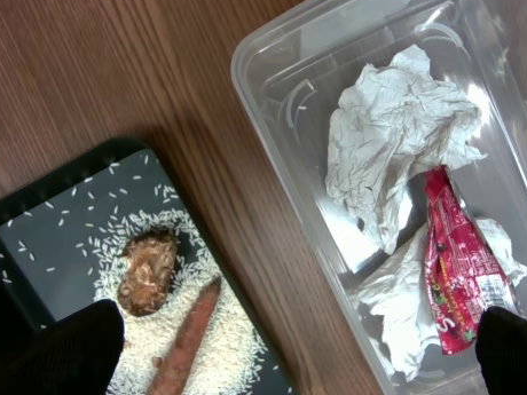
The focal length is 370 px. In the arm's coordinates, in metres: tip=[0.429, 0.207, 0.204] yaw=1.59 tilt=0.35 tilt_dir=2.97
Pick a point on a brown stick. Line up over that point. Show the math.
Brown stick: at (171, 377)
Going straight down, the gripper lands at: (282, 201)
Gap right in the picture: about -0.087 m
Gap up in the picture: about -0.133 m
Picture right, in the arm's axes = (cos(yaw), sin(yaw)) = (cos(1.59), sin(1.59)) = (-0.019, 1.000)
Picture up, in the arm's axes = (-sin(yaw), cos(yaw)) = (-1.000, -0.019)
Move = gap right * picture right + gap up * picture up = -0.087 * (-0.019, 1.000) + (-0.133) * (-1.000, -0.019) = (0.135, -0.084) m
Goal = tip + move = (0.429, 0.207) + (0.135, -0.084) = (0.564, 0.123) m
Distance to move = sqrt(0.135^2 + (-0.084)^2) = 0.159 m
Lined up already (within 0.02 m)? 0.159 >= 0.02, so no
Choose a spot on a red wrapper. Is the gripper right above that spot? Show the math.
Red wrapper: at (469, 286)
Going straight down, the gripper lands at: (282, 201)
Gap right in the picture: about 0.136 m
Gap up in the picture: about -0.058 m
Picture right, in the arm's axes = (cos(yaw), sin(yaw)) = (cos(1.59), sin(1.59)) = (-0.019, 1.000)
Picture up, in the arm's axes = (-sin(yaw), cos(yaw)) = (-1.000, -0.019)
Move = gap right * picture right + gap up * picture up = 0.136 * (-0.019, 1.000) + (-0.058) * (-1.000, -0.019) = (0.055, 0.137) m
Goal = tip + move = (0.429, 0.207) + (0.055, 0.137) = (0.484, 0.344) m
Distance to move = sqrt(0.055^2 + 0.137^2) = 0.148 m
Lined up (within 0.02 m)? 0.148 >= 0.02, so no
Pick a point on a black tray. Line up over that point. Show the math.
Black tray: at (0, 310)
Going straight down, the gripper lands at: (282, 201)
Gap right in the picture: about -0.227 m
Gap up in the picture: about -0.088 m
Picture right, in the arm's axes = (cos(yaw), sin(yaw)) = (cos(1.59), sin(1.59)) = (-0.019, 1.000)
Picture up, in the arm's axes = (-sin(yaw), cos(yaw)) = (-1.000, -0.019)
Move = gap right * picture right + gap up * picture up = -0.227 * (-0.019, 1.000) + (-0.088) * (-1.000, -0.019) = (0.092, -0.225) m
Goal = tip + move = (0.429, 0.207) + (0.092, -0.225) = (0.521, -0.018) m
Distance to move = sqrt(0.092^2 + (-0.225)^2) = 0.243 m
Lined up already (within 0.02 m)? 0.243 >= 0.02, so no
